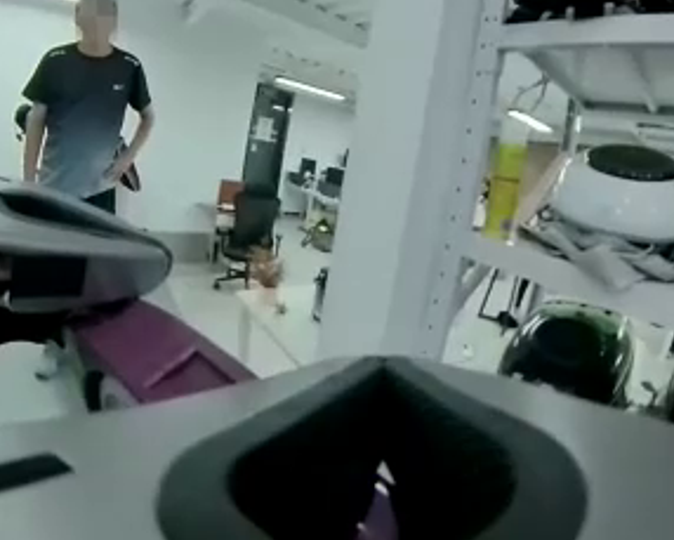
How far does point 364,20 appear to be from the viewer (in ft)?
8.922

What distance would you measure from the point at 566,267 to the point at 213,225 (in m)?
4.031

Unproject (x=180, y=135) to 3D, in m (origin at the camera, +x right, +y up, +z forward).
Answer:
(-1.753, 1.384, 3.610)

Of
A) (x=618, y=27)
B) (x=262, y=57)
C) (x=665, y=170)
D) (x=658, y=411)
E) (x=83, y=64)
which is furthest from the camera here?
(x=262, y=57)

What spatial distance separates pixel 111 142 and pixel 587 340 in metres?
1.883

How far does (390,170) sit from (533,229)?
0.300 m

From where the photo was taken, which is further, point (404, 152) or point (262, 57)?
point (262, 57)

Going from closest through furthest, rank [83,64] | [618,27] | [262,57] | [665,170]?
1. [618,27]
2. [665,170]
3. [83,64]
4. [262,57]

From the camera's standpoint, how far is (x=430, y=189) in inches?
25.84

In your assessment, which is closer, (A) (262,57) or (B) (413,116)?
(B) (413,116)

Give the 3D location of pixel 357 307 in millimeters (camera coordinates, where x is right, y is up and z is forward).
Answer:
(42, -81, 781)

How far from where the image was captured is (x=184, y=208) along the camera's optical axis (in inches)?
156.93

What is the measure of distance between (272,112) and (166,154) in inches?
81.41

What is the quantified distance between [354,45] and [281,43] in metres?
1.375

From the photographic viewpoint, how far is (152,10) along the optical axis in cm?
285.1

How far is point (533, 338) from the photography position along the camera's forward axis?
793mm

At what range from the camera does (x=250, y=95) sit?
3.855 meters

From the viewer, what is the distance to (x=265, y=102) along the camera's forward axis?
4.939 m

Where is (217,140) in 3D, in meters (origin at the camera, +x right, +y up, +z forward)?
(-1.407, 1.431, 3.876)

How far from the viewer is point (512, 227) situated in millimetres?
637

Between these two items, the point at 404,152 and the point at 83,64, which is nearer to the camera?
the point at 404,152

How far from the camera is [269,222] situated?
3.907 metres

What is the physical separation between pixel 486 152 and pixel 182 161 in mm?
3841
